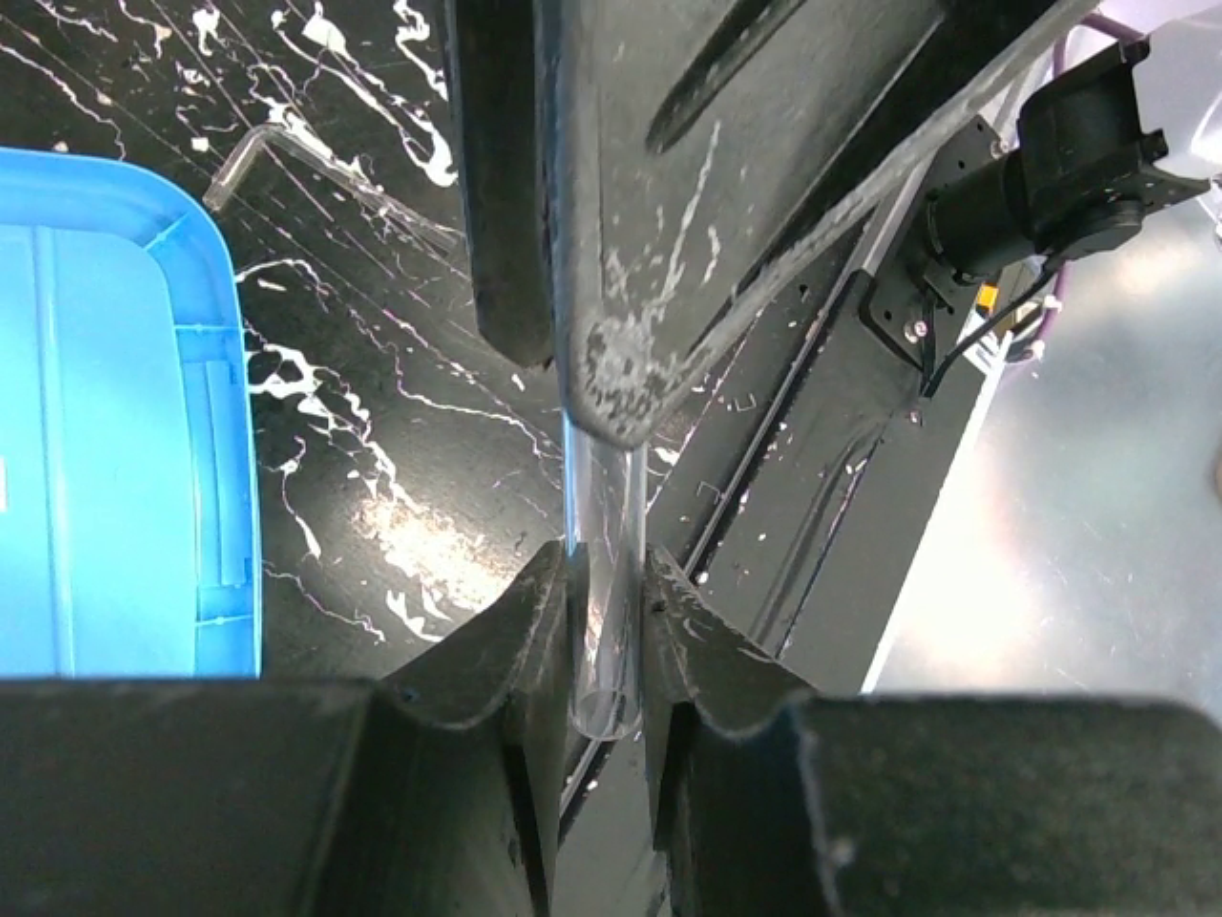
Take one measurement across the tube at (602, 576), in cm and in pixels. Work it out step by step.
True size ≈ 1.2 cm
Endpoints: (569, 576), (642, 576)
Apparent size = 642 − 569 = 73 px
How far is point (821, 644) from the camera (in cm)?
40.7
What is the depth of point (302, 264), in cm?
32.0
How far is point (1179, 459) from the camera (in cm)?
57.7
